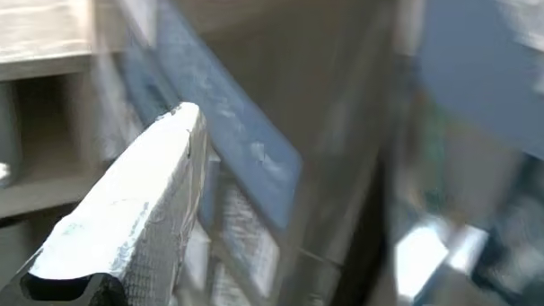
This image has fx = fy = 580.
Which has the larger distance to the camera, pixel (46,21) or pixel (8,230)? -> pixel (8,230)
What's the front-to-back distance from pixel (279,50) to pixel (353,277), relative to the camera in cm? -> 8.0 centimeters
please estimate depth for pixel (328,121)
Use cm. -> 43.7 centimeters
